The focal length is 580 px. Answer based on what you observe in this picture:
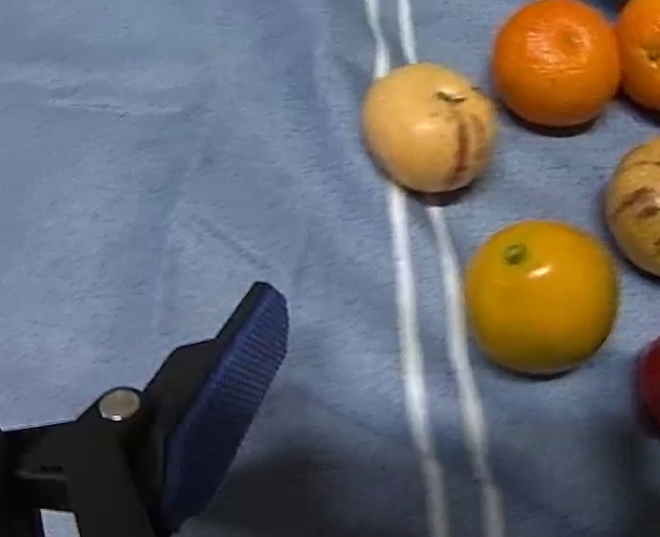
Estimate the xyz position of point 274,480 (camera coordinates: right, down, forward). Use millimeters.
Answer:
(-16, 53, 139)

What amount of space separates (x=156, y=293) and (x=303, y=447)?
59mm

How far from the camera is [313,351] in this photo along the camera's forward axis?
0.152 m

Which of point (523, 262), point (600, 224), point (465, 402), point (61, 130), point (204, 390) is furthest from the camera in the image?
point (61, 130)

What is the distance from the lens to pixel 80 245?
17.2cm

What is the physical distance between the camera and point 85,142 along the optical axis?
0.192 meters

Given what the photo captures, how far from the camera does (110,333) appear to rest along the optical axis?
159mm

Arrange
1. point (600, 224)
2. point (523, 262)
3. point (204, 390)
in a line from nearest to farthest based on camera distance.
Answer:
point (204, 390)
point (523, 262)
point (600, 224)

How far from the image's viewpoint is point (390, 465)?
0.138 meters

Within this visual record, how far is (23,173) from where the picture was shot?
7.38 inches

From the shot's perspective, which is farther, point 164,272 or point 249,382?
point 164,272

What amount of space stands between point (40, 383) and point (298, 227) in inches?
3.65

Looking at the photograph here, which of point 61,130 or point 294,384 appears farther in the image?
point 61,130

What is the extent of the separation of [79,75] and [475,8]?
0.164m

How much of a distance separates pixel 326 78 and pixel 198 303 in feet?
0.289

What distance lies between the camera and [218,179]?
0.180 meters

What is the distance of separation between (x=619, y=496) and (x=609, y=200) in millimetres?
83

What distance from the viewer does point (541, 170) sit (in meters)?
0.174

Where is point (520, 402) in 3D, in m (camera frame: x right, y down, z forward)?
(0.046, 0.036, 0.140)

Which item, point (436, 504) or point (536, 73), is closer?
point (436, 504)

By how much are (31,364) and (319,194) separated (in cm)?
10.4

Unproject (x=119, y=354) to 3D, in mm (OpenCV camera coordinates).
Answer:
(-60, 26, 156)

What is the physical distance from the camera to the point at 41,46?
217 mm
